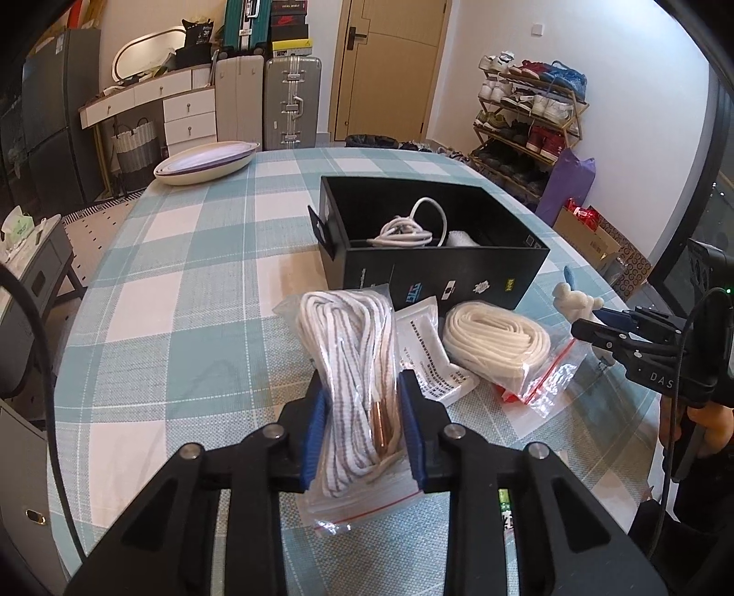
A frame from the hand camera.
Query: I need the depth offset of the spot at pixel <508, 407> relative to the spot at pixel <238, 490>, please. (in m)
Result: 0.124 m
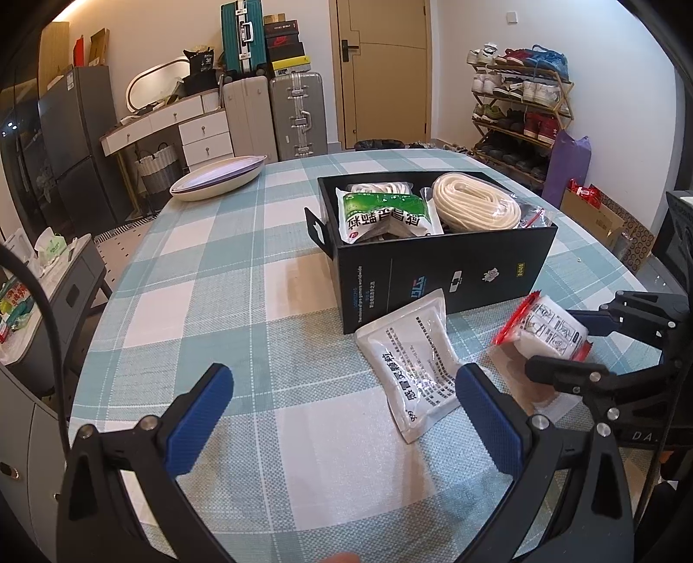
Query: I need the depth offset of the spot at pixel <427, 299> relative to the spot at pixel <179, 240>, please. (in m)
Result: -0.137 m
